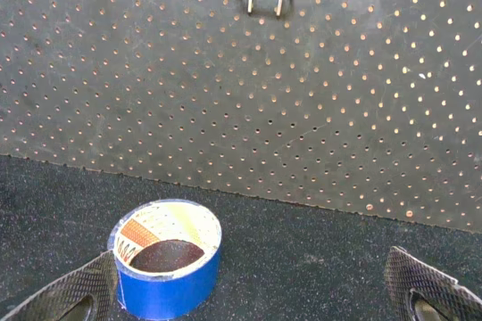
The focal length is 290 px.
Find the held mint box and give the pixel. held mint box not visible
